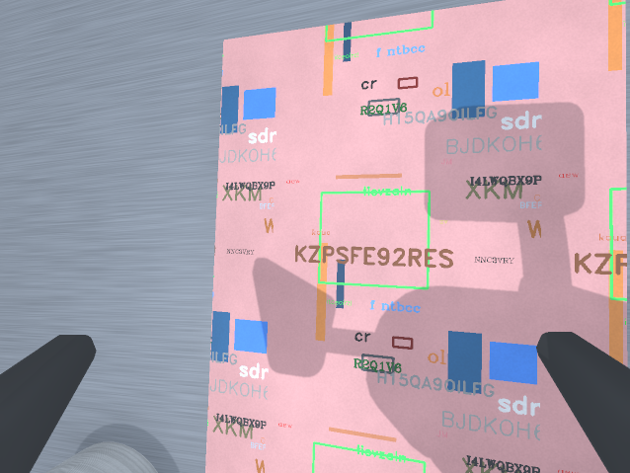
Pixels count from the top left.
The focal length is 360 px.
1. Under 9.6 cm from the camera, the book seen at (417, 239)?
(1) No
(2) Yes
(1)
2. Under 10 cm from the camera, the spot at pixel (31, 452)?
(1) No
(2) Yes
(2)
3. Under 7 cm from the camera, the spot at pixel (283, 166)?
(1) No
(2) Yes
(1)
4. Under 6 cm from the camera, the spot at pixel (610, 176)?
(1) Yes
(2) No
(2)
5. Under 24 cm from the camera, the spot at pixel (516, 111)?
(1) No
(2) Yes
(2)
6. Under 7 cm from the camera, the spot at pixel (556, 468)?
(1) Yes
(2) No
(2)
